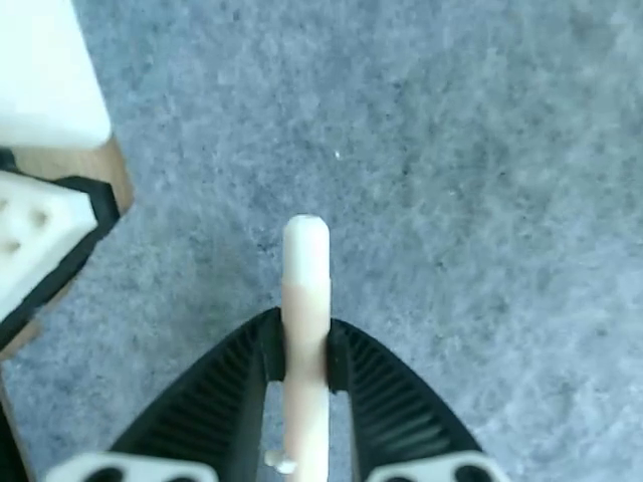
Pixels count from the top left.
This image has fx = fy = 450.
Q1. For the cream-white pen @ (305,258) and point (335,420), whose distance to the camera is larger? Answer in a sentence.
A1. Of the cream-white pen @ (305,258) and point (335,420), the one farther from the camera is point (335,420).

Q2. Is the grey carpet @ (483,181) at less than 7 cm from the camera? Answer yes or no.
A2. no

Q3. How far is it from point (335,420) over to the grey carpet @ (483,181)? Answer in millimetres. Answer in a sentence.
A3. The distance separating point (335,420) and the grey carpet @ (483,181) is roughly 86 mm.

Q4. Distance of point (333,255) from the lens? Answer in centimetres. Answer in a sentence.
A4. From where the picture was taken, point (333,255) is about 13.5 cm away.

